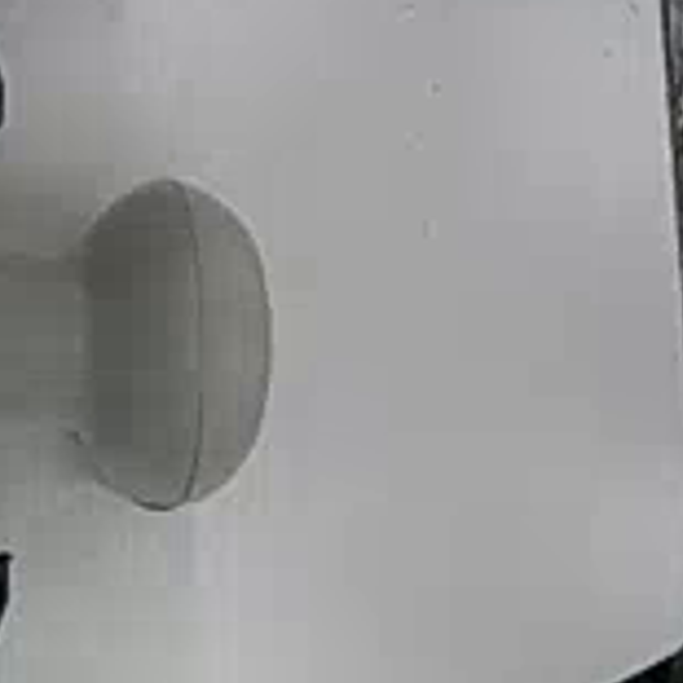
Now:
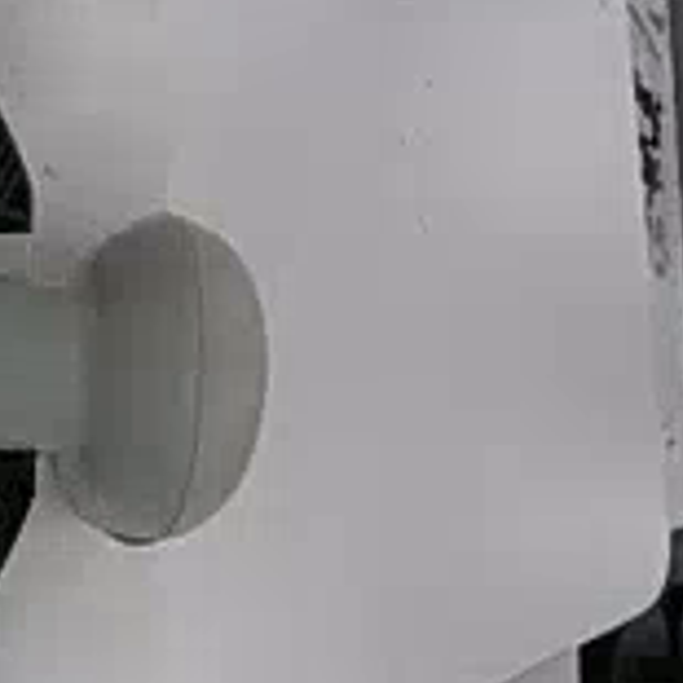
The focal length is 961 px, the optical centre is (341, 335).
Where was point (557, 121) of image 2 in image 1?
[581, 130]
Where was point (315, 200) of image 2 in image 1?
[298, 223]
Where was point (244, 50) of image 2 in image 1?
[218, 63]
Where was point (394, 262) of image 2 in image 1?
[390, 287]
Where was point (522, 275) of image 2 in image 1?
[539, 297]
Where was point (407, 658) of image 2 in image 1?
out of view
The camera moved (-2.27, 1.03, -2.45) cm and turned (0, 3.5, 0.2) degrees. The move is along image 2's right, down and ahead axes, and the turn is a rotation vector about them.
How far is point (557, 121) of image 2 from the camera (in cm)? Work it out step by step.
In image 1: (581, 130)
Lens distortion: small
With the camera's turn undone = (581, 130) rotated by (0, -3.5, -0.2) degrees = (519, 132)
Disparity in x = 519 − 557 = -38 px
Pixels from centre = 519 − 341 = 178 px
Depth = (focal length × move right − pixels from centre × move ahead) / disparity = (961 × (-2.27) − 178 × (-2.45)) / (-38) = (-2181.47 − (-436.1)) / (-38) = -1745.37 / (-38) = 45.9 cm
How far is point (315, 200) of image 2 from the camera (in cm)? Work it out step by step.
In image 1: (298, 223)
Lens distortion: small
With the camera's turn undone = (298, 223) rotated by (0, -3.5, -0.2) degrees = (239, 223)
Disparity in x = 239 − 315 = -76 px
Pixels from centre = 239 − 341 = -102 px
Depth = (focal length × move right − pixels from centre × move ahead) / disparity = (961 × (-2.27) − (-102) × (-2.45)) / (-76) = (-2181.47 − 249.9) / (-76) = -2431.37 / (-76) = 32.0 cm
